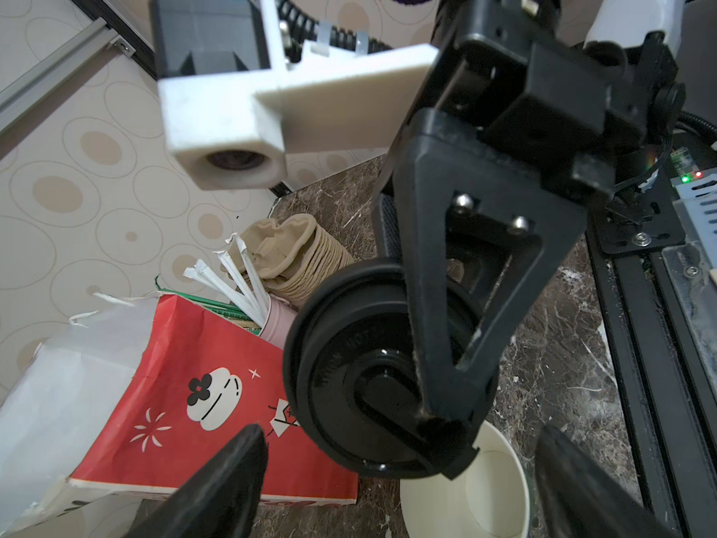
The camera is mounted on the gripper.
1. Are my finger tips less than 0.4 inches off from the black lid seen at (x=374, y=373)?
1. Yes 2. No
2. No
